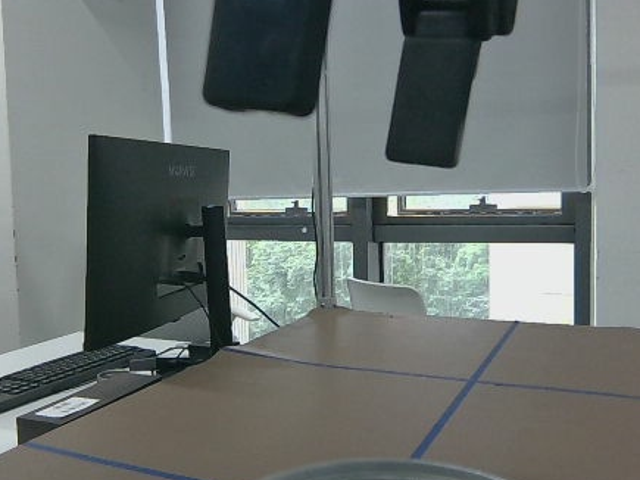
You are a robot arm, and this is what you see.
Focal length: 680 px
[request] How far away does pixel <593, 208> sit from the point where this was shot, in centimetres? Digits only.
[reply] 230.7
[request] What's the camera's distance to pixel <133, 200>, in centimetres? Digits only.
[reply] 106.5
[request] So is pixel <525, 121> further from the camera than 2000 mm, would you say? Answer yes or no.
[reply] Yes
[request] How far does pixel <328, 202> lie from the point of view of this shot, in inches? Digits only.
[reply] 55.0
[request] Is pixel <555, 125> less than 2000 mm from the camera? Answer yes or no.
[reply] No
